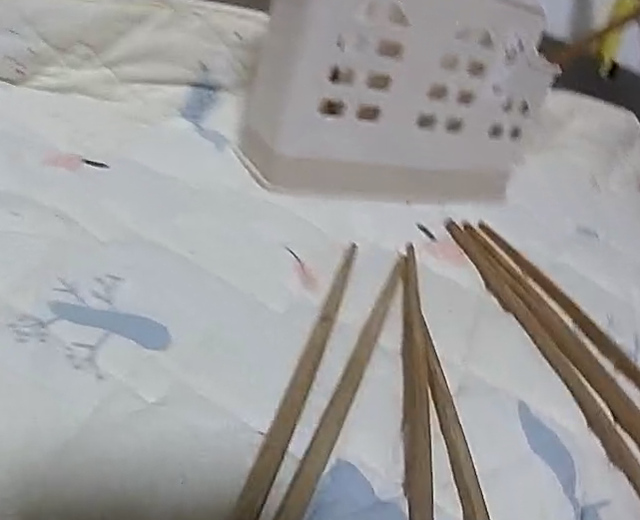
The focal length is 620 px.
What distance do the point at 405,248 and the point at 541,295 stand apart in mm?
78

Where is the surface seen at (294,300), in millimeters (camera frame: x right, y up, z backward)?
(-11, -17, -263)

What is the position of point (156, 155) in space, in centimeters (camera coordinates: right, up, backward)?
(-9.2, 6.3, -34.4)

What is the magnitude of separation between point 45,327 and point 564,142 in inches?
19.98

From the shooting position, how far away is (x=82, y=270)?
0.792ft

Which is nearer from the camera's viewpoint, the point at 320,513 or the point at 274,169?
the point at 320,513

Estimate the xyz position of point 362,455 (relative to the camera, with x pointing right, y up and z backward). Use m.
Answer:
(0.015, -0.066, -0.201)

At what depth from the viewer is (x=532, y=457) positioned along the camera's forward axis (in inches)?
8.73

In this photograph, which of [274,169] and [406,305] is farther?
[274,169]

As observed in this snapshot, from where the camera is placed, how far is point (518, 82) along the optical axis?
370 millimetres

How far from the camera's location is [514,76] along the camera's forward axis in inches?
14.36

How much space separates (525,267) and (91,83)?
11.26 inches

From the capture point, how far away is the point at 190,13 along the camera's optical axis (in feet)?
1.228

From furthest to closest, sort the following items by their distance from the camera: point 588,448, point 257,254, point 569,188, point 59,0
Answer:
1. point 569,188
2. point 59,0
3. point 257,254
4. point 588,448

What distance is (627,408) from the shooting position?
26.1 centimetres

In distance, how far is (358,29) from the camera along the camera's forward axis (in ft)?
0.993

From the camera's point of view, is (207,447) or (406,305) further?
(406,305)

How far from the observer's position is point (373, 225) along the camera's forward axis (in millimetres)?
341

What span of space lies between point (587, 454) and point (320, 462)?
0.120 metres

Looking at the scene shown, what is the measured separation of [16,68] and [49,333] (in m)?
0.216

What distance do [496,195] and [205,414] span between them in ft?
0.995

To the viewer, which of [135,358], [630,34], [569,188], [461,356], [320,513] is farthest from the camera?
[630,34]

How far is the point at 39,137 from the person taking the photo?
12.90 inches
